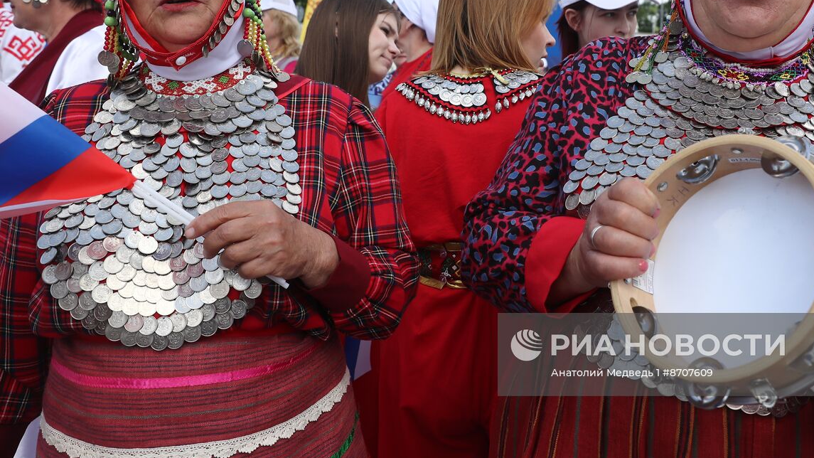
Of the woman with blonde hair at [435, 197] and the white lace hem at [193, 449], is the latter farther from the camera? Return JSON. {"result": false}
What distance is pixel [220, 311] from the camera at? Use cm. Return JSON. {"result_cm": 108.4}
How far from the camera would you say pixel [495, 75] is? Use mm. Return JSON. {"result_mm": 1690}
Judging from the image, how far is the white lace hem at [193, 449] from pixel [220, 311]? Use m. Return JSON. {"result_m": 0.162}
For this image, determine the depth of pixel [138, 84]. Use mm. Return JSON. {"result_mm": 1203}
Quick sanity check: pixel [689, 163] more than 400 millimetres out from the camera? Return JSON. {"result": true}
